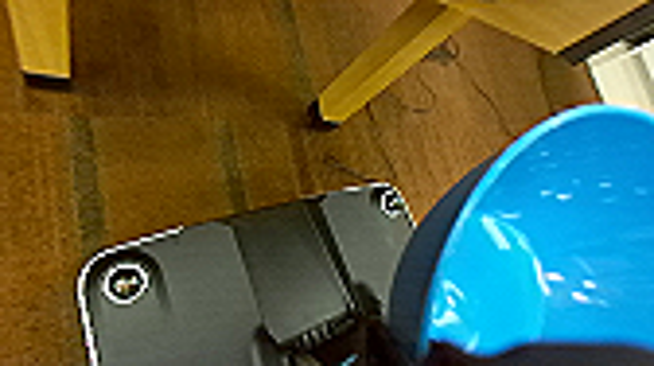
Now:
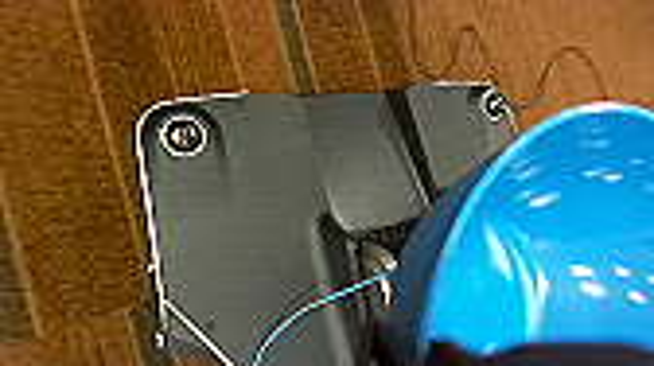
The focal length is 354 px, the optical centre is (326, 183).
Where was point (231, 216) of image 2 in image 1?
[175, 349]
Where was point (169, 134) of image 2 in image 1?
[111, 284]
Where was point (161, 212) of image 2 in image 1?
[106, 360]
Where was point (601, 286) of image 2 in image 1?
out of view
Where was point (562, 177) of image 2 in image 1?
hidden
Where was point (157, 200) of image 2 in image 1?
[102, 349]
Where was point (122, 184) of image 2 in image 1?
[52, 320]
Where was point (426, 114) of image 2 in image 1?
[338, 221]
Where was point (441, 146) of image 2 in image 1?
[354, 246]
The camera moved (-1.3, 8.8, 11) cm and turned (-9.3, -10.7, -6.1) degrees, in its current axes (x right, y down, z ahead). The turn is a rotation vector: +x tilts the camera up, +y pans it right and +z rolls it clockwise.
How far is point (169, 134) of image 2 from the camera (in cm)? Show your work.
Same point in image 1: (111, 284)
Lens distortion: small
Corrected for the turn = (111, 284) rotated by (9.3, 10.7, 6.1) degrees = (192, 201)
Shift in y = 201 - 134 = 67 px
Pixels from centre = 201 - 183 = 18 px
Depth = (focal length · move down - pixels from centre · move ahead) / shift = (354 · 8.8 - 18 · 11) / 67 = (3115.2 - 198) / 67 = 2917.2 / 67 = 43.5 cm
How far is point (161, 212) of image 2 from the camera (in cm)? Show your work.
Same point in image 1: (106, 360)
Lens distortion: small
Corrected for the turn = (106, 360) rotated by (9.3, 10.7, 6.1) degrees = (186, 264)
Shift in y = 264 - 212 = 52 px
Pixels from centre = 264 - 183 = 81 px
Depth = (focal length · move down - pixels from centre · move ahead) / shift = (354 · 8.8 - 81 · 11) / 52 = (3115.2 - 891) / 52 = 2224.2 / 52 = 42.8 cm
